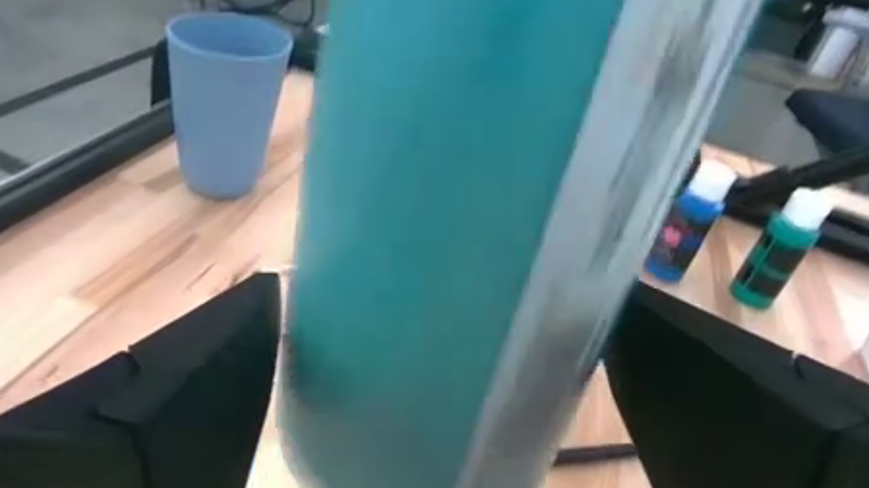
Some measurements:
1. What lateral offset do the fingertips have to make up to be aligned with the small blue bottle? (in centimeters) Leave out the unit. Use signs: + is right.
21.9
2. Report the distance the small blue bottle lies ahead of the fingertips along the gripper's heading. (in centimeters) Leave out the unit.
34.8
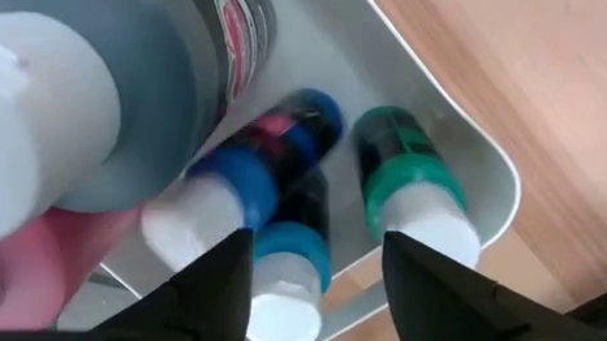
3. What lateral offset do the fingertips have to make up to be aligned with the white tray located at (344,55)? (in centimeters) Leave out the unit. Positive means right.
2.0
4. Report the distance the white tray lies ahead of the fingertips along the gripper's heading. (in centimeters) Leave out the unit.
10.7
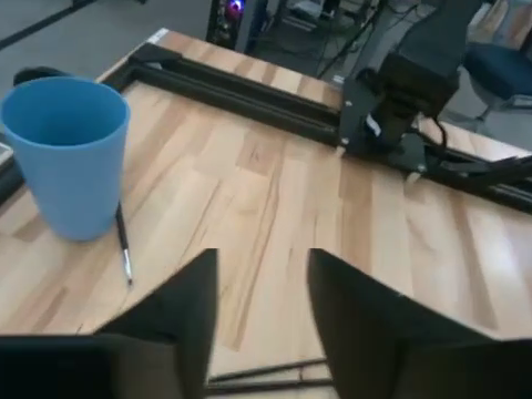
5. What lateral offset do the fingertips have to make up to be aligned with the blue cup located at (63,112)? (in centimeters) Leave out the unit. Use signs: + is right.
-15.2
6. Report the distance the blue cup lies ahead of the fingertips along the gripper's heading. (in centimeters) Leave out the unit.
20.1
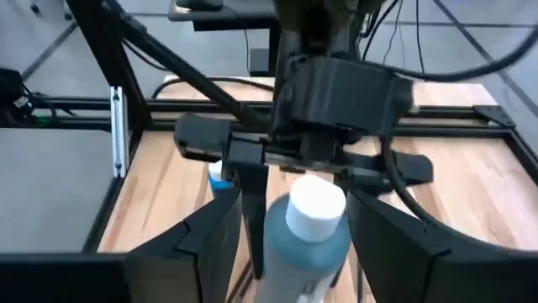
7. What lateral offset do the fingertips have to make up to be aligned with the white cap located at (316,205)? (in centimeters) Leave out the unit. Positive means right.
1.1
8. Report the distance the white cap located at (316,205) lies ahead of the fingertips along the gripper's heading. (in centimeters) Leave out the unit.
1.6
